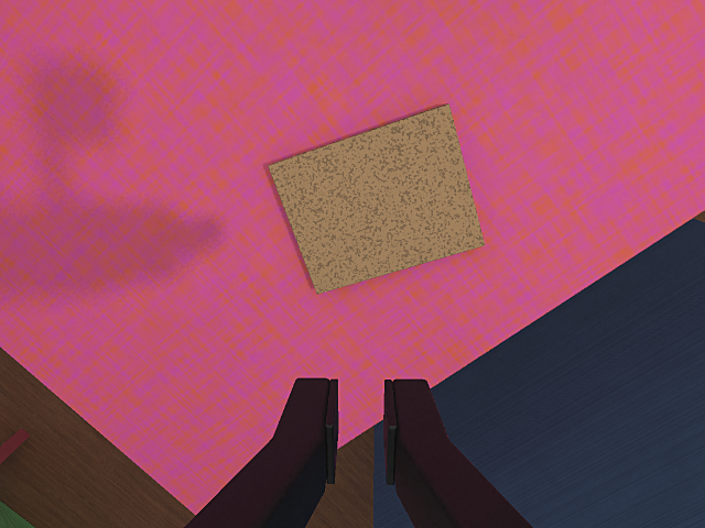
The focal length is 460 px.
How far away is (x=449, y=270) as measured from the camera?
1.435 feet

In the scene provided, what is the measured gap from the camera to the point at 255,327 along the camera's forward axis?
468mm

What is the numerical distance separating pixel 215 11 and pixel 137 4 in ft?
0.212

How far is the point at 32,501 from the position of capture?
1607 mm

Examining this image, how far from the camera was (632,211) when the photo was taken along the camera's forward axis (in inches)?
16.18

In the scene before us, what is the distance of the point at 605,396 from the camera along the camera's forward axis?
2.413 ft

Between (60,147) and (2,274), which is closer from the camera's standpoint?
(60,147)

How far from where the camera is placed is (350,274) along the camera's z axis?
422mm

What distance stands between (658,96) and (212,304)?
43.9cm

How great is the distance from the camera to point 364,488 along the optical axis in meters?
1.516

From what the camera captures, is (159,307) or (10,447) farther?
(10,447)

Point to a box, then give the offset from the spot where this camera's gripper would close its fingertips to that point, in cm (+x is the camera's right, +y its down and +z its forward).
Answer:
[380, 200], offset (2.2, -9.4, 27.0)

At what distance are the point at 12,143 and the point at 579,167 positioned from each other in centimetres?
50.8

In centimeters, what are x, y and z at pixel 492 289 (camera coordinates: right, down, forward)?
(13.5, 2.5, 44.2)

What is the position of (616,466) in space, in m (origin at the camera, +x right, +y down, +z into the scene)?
(0.362, 0.279, 0.632)

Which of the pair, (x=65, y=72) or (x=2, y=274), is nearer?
(x=65, y=72)

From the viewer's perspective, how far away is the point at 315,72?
38.7cm

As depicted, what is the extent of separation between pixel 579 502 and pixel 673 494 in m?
0.115
